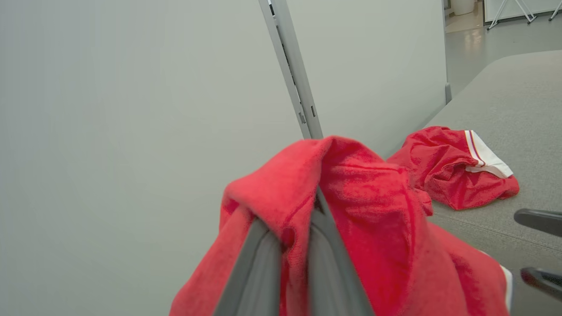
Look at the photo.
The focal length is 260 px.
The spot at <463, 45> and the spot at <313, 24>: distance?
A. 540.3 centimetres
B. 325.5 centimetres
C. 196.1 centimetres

B

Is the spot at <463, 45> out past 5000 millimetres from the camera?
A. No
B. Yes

A

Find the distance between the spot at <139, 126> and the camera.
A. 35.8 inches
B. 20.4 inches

B

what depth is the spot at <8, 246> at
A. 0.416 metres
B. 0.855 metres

A

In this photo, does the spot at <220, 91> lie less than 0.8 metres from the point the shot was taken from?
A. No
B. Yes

B

